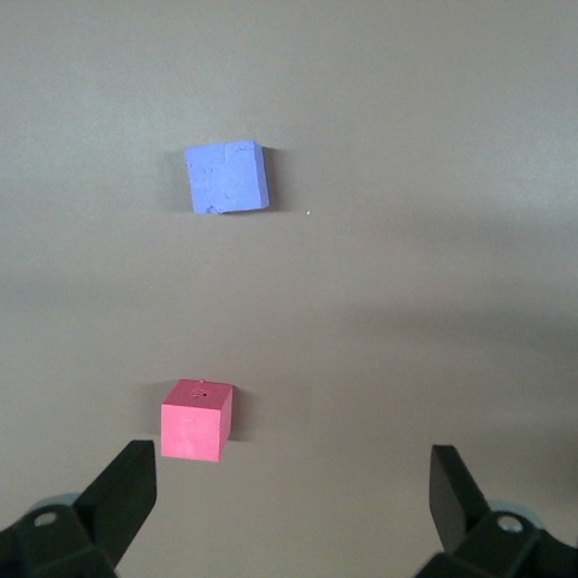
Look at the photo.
If the red-pink cube at (196, 406) were slid to the purple-blue cube at (226, 171), which way would it move in the image, down or up?

up

Need to move the gripper away from the red-pink cube at (196, 406) — which way sideways should it go?

right

State whether the fingertips appear to the right or left of the purple-blue cube at (226, 171) in the image.

right

